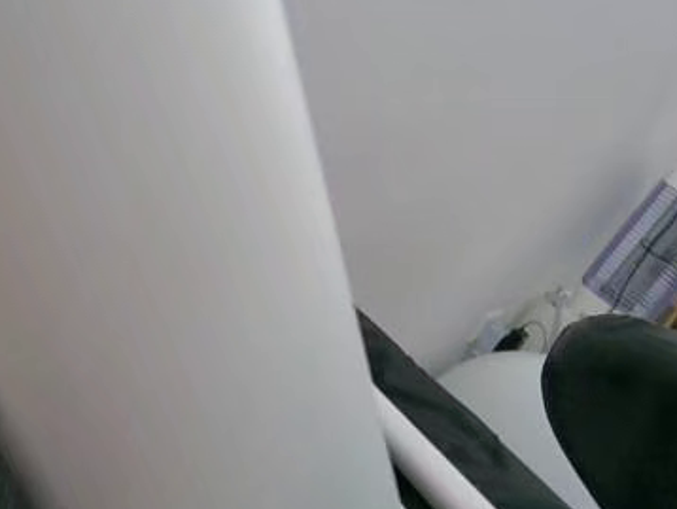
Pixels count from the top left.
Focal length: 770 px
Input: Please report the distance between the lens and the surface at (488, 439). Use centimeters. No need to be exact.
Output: 71 cm.
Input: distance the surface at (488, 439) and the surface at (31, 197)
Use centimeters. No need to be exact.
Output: Looks like 70 cm.
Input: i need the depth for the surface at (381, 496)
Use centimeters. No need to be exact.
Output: That's 8 cm.
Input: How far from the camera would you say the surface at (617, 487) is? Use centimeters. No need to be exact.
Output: Close to 8 cm.
